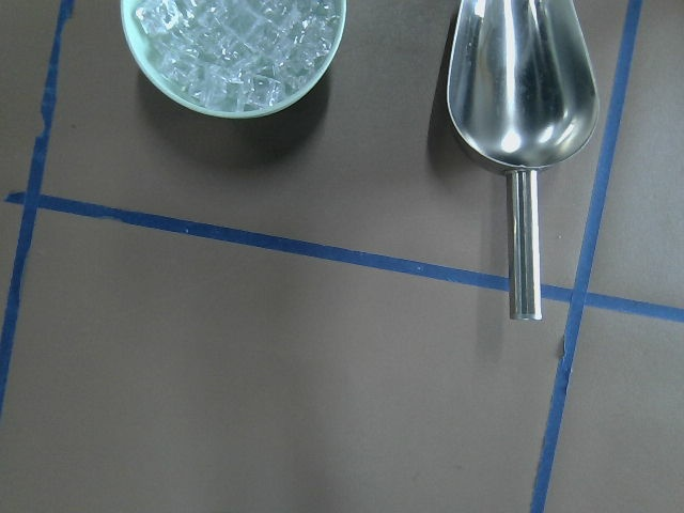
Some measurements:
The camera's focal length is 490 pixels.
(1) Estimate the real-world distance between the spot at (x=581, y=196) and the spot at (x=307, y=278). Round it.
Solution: That's roughly 21 centimeters.
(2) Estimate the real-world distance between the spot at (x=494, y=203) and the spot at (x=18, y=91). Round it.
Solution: That's roughly 35 centimeters.
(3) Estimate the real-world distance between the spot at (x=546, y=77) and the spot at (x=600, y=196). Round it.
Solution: That's roughly 10 centimeters.
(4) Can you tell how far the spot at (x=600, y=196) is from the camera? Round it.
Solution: Approximately 36 centimeters.
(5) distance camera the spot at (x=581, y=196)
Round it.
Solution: The depth is 36 centimeters.
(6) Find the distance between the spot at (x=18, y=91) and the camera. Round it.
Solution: Approximately 35 centimeters.
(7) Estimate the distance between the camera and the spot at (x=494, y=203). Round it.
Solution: I'd say 36 centimeters.
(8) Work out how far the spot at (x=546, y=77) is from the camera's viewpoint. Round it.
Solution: Looks like 33 centimeters.
